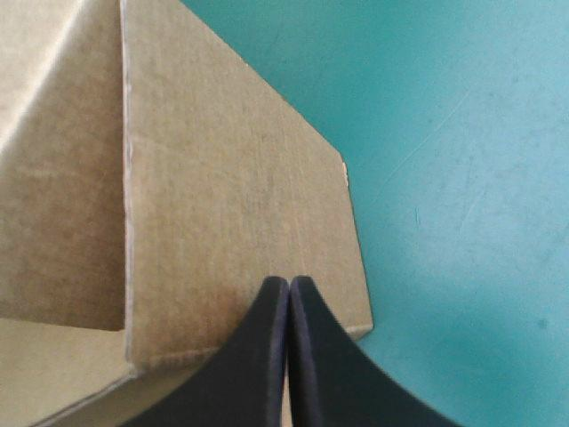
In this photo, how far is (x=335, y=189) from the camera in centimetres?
23.7

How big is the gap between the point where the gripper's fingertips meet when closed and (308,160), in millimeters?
99

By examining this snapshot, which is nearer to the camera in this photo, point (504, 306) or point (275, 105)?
point (275, 105)

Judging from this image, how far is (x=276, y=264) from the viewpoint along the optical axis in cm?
14.8

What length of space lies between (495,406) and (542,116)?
5.71 inches

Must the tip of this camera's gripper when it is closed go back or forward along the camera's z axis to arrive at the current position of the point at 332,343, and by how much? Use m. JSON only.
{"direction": "back", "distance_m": 0.038}

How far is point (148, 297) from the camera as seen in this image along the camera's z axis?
0.306ft

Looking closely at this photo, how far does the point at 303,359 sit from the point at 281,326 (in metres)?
0.013

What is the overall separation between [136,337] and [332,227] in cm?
13.9

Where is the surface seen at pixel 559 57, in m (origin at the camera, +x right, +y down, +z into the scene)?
(0.144, -0.071, 0.231)

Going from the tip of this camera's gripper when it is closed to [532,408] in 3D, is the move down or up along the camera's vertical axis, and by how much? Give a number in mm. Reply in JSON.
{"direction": "down", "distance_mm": 67}

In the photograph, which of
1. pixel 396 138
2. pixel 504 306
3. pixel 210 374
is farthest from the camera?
pixel 396 138

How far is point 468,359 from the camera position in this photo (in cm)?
21.9

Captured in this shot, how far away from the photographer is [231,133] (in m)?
0.143

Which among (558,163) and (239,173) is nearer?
(239,173)

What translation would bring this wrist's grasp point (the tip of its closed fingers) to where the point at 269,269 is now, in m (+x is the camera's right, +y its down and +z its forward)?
(-0.006, -0.007, 0.020)

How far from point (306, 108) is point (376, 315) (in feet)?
0.447

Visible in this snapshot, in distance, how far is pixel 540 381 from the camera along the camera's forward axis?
205 mm

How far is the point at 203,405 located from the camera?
64 millimetres

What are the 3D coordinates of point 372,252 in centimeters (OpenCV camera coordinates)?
(5.1, 3.4, 25.1)

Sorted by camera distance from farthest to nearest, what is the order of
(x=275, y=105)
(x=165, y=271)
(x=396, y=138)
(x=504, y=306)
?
1. (x=396, y=138)
2. (x=504, y=306)
3. (x=275, y=105)
4. (x=165, y=271)

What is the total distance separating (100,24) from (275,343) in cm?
8.5

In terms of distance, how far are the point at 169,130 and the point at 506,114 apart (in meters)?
0.194

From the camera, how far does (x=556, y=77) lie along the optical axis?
0.229 metres

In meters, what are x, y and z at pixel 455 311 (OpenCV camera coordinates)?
(0.088, 0.061, 0.226)

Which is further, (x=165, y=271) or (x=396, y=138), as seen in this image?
(x=396, y=138)

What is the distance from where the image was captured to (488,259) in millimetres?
225
